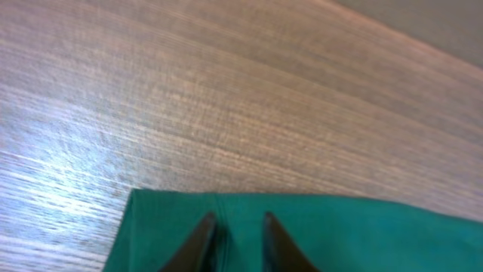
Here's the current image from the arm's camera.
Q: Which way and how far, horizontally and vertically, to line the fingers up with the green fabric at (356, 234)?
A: Right by 7.0 centimeters and down by 4.5 centimeters
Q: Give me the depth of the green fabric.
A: 14.7 centimeters
